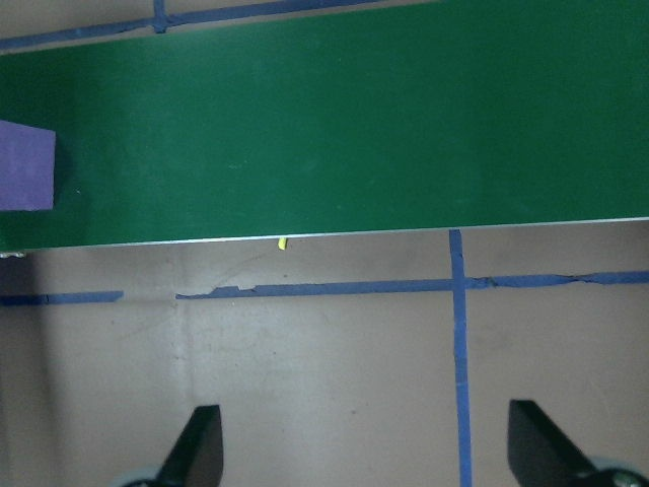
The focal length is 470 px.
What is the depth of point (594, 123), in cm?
30.6
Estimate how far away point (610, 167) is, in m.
0.307
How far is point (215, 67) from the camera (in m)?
0.334
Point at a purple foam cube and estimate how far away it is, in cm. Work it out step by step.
Pixel: (25, 146)
Edge pixels: (27, 127), (27, 209)
Span in pixels = 209 − 127 = 82 px
Real span ≈ 5.9 cm
Distance = focal length × real span / span in pixels = 470 × 5.9 / 82 = 33.8 cm
